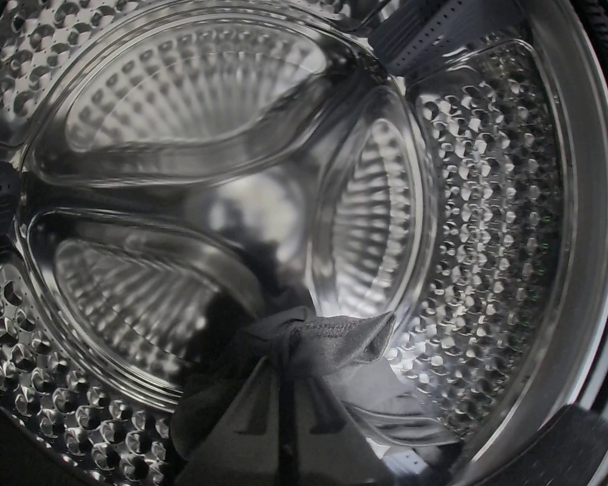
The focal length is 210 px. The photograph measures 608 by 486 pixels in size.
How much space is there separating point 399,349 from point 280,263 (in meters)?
0.208

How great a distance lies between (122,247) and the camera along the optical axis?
0.147 m

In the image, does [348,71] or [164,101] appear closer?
[164,101]

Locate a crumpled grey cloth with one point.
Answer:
(334, 335)

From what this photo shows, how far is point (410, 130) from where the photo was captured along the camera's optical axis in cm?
24.3

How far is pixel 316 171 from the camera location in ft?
0.632

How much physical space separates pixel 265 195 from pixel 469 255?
248 millimetres

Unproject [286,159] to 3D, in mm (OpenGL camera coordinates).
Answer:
(-15, 75, -178)

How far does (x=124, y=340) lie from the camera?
0.154 metres

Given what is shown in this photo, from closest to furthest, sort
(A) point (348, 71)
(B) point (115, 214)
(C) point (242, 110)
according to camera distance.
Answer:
1. (B) point (115, 214)
2. (C) point (242, 110)
3. (A) point (348, 71)

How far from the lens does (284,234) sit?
189mm

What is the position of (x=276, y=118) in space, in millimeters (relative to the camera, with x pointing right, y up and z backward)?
(-24, 119, -177)

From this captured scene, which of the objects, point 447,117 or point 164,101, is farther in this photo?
point 447,117

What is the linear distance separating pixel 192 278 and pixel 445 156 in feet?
1.067

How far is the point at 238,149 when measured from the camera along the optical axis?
0.535 feet

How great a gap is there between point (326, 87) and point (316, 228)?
0.163 metres

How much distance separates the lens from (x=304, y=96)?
0.190 meters

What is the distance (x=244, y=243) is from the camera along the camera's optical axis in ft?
0.589
